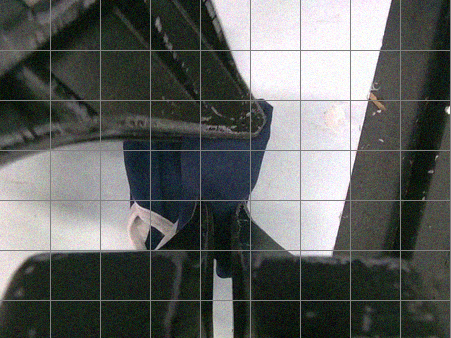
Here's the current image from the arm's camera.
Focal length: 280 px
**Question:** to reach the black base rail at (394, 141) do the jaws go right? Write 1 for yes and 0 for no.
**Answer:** 1

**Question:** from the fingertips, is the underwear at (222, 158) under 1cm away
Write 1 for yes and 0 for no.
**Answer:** 0

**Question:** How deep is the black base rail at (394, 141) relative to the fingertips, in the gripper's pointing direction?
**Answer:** 3.1cm along the approach axis.

